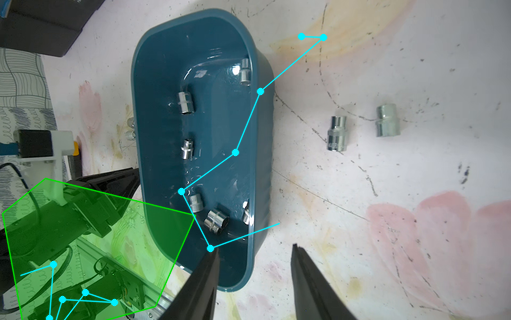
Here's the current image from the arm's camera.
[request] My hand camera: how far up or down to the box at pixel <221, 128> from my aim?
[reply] Jog 1.4 cm up.
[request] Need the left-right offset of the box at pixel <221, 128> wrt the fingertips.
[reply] 4.3 cm left, more or less.
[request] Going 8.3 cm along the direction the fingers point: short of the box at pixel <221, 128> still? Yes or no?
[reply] yes
